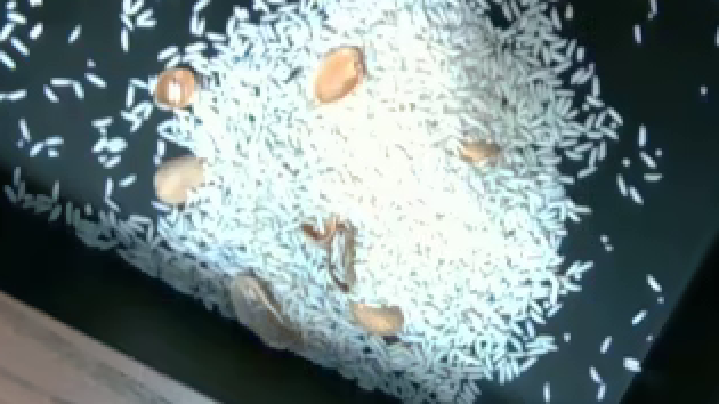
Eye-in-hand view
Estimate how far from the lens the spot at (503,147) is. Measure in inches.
9.4 inches

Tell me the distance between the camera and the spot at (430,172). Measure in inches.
9.5 inches

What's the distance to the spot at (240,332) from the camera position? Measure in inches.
9.9 inches

